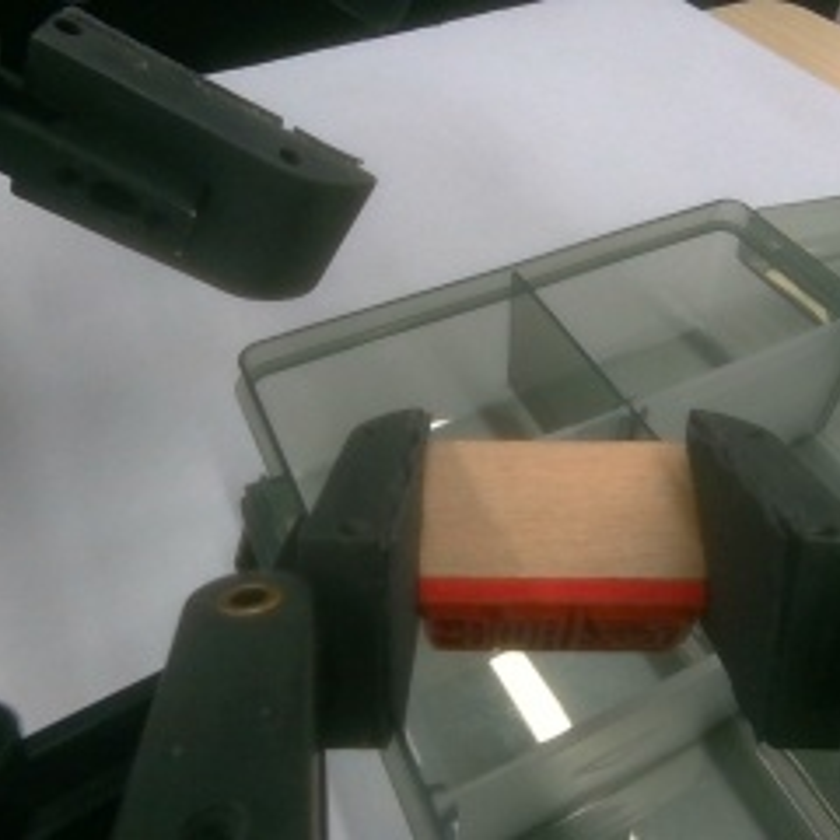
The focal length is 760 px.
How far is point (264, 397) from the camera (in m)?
0.16
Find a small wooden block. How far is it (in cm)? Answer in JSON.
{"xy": [558, 554], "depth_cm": 8.2}
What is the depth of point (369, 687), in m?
0.07
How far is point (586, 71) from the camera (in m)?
0.33
